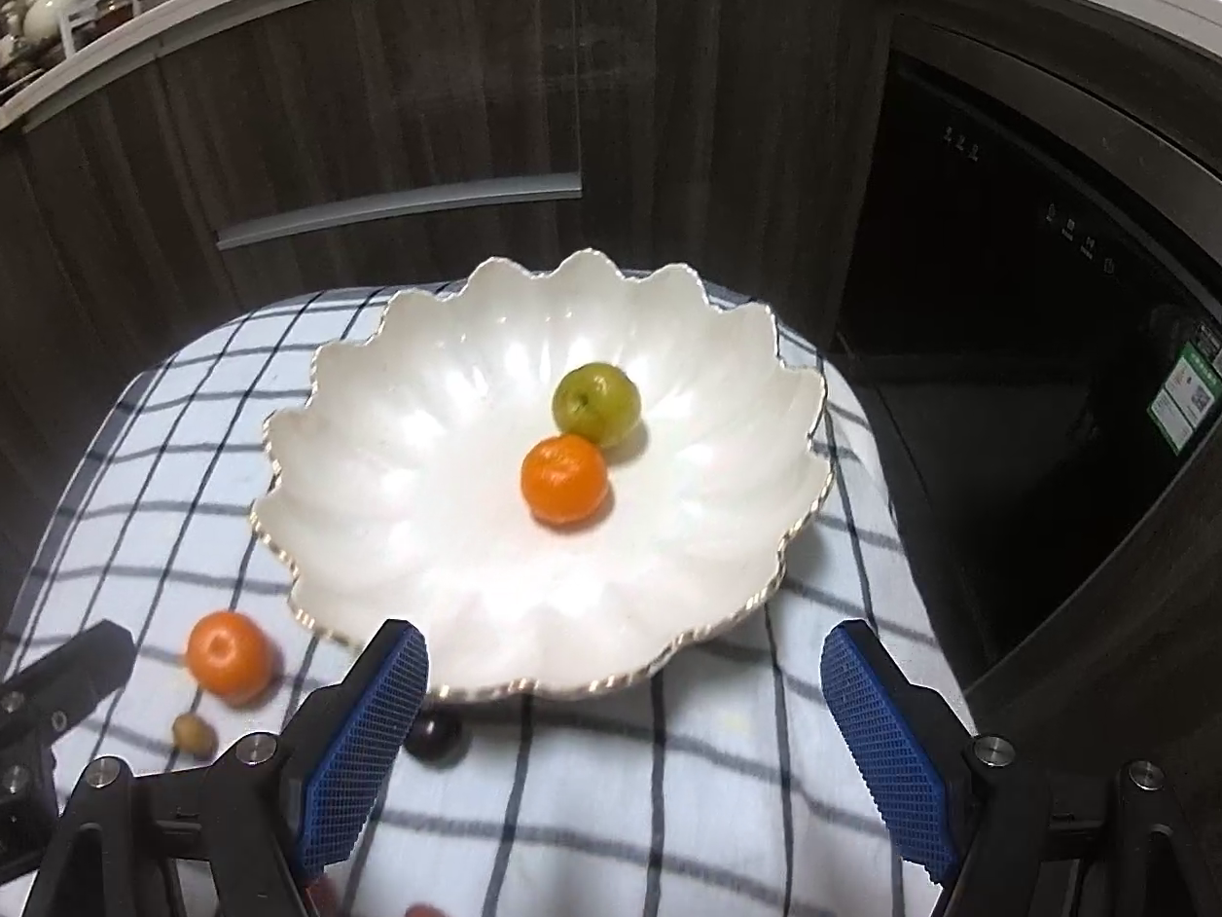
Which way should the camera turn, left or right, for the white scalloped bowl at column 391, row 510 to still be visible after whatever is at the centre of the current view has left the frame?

left

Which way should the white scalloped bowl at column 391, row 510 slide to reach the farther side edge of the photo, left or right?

right

